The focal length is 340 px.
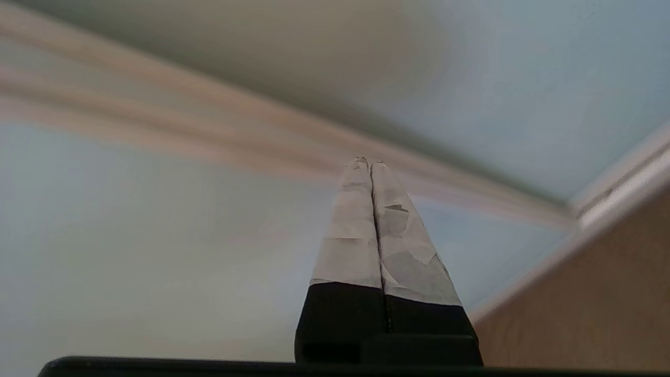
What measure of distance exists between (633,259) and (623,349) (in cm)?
15.4

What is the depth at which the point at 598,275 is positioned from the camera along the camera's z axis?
1.996ft

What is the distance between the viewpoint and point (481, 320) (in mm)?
694

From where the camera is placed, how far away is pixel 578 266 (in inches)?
24.74

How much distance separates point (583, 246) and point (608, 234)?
0.04m

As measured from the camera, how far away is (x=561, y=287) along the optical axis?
641 millimetres

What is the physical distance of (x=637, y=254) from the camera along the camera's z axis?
1.895ft

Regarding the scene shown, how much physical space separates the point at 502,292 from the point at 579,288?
13.5 centimetres

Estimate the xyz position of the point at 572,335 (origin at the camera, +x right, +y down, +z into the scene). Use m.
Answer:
(0.437, 0.273, 0.619)

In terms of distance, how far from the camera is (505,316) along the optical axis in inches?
27.49

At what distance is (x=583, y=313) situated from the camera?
61.4cm

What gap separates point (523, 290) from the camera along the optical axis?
0.68 metres

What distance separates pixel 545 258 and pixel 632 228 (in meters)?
0.17

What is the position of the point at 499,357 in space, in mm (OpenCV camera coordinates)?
(336, 352, 693)

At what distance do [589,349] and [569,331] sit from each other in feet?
0.12

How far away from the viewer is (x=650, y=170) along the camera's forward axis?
1.613 feet

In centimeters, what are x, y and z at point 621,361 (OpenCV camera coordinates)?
(48.4, 29.4, 56.9)

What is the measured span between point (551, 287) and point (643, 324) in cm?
13.6
